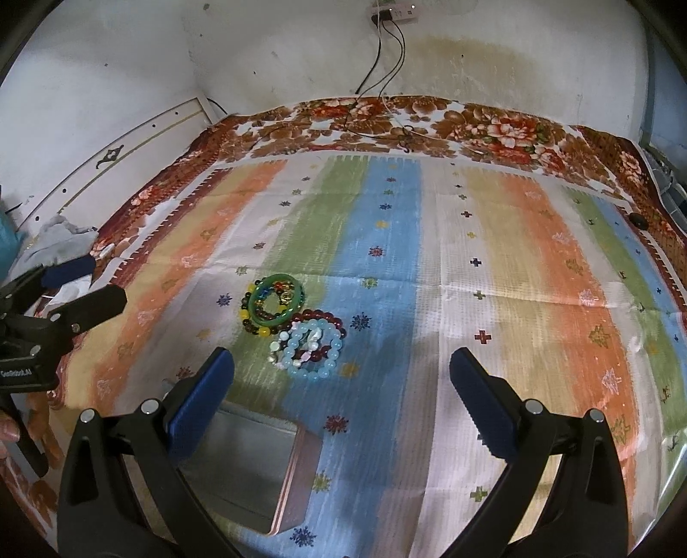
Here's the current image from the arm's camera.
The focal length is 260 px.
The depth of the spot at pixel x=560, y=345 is 23.1 cm.
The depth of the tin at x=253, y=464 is 14.1 cm.
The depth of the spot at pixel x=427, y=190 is 47.7 cm.
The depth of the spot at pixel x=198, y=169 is 74.0 cm.
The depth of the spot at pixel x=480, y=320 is 27.7 cm.
